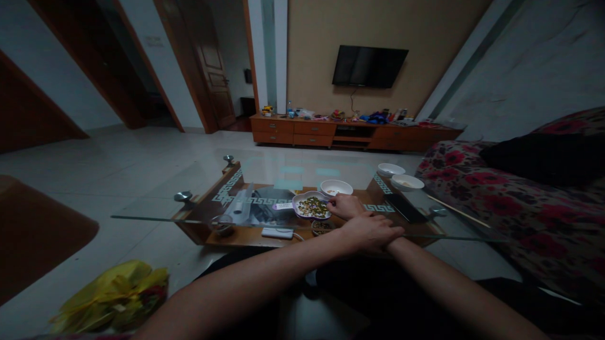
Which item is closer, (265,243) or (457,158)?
(265,243)

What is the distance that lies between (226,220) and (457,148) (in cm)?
160.3

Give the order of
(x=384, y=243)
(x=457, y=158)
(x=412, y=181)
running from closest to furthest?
(x=384, y=243) → (x=412, y=181) → (x=457, y=158)

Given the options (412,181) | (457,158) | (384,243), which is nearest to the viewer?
(384,243)

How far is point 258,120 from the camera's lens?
180.3 centimetres

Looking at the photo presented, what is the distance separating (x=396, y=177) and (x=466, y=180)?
66.8cm

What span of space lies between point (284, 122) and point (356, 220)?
177.0 centimetres

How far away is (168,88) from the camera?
1942mm

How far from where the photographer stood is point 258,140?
76.52 inches

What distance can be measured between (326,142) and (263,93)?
3.815ft

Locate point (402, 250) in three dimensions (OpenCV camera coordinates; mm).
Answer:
(199, 214, 296)

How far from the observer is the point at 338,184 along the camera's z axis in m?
0.59

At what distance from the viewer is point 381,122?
1.92 metres

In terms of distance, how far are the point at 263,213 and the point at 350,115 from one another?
199.0 centimetres

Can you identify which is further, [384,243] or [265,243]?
[265,243]

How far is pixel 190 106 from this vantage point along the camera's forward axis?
210.3 cm

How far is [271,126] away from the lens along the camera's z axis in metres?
1.81

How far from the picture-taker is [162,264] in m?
0.67

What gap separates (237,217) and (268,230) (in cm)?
20.8

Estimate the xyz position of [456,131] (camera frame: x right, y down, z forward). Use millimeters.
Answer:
(1985, -655, 1953)

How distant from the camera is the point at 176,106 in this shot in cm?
211.2

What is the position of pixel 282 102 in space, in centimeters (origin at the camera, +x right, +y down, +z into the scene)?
(-26.5, -118.1, 195.6)

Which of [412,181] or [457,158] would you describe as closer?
[412,181]
